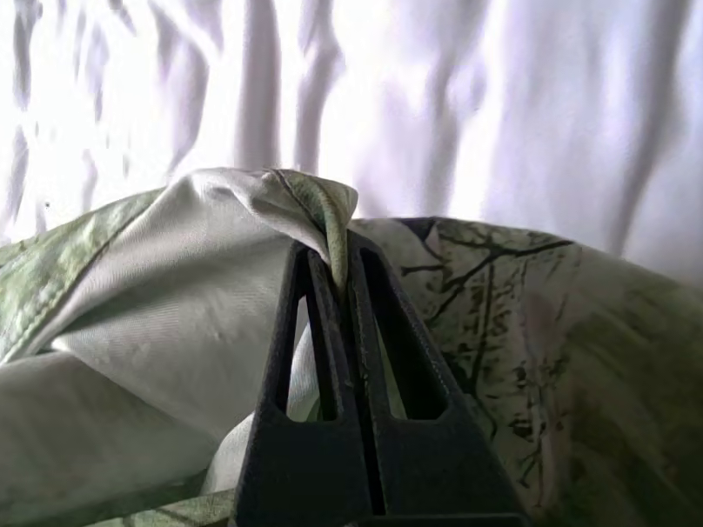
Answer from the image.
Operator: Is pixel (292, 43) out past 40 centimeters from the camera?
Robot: no
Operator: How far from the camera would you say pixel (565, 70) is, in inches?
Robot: 7.7 inches
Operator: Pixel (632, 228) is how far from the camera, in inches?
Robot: 7.6 inches
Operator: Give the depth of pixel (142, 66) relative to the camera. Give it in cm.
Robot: 26.7 centimeters
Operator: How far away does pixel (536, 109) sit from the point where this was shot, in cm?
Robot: 19.9 centimeters
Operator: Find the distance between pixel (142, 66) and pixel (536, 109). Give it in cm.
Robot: 18.5 centimeters
